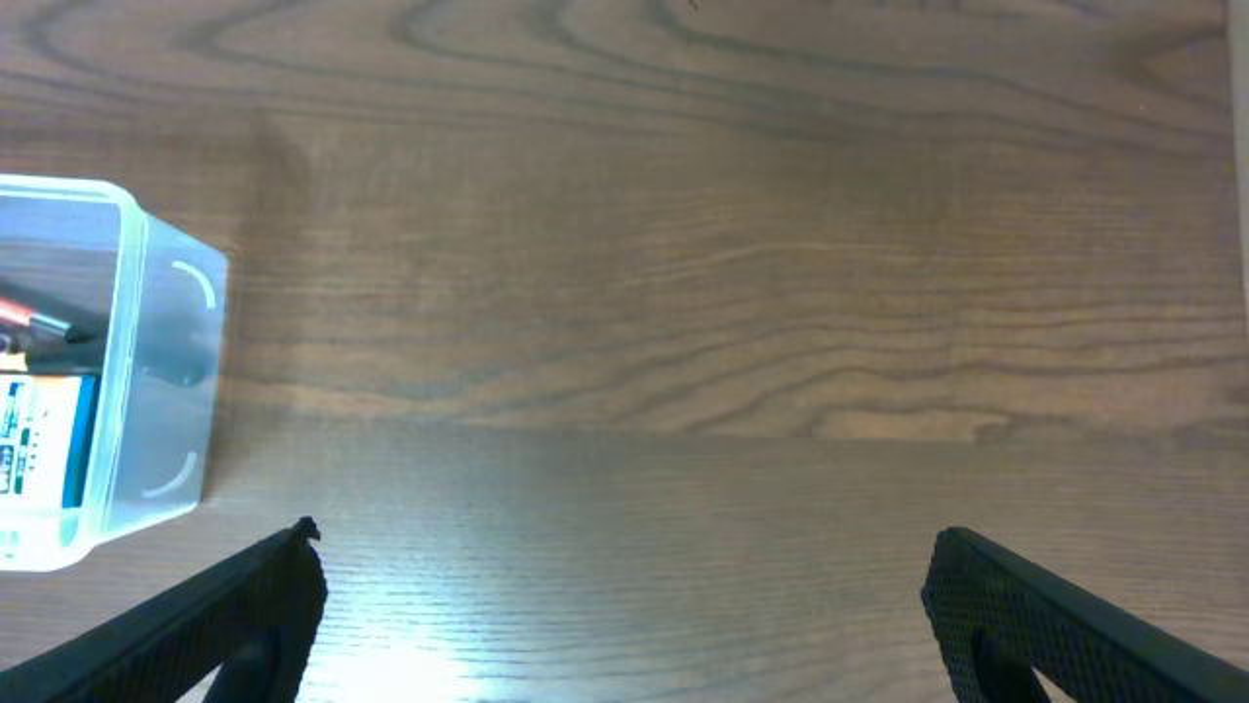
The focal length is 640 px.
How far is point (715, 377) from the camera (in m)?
0.397
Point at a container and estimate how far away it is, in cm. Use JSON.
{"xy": [92, 252], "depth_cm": 39.7}
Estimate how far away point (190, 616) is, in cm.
6.7
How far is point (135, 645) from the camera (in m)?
0.061
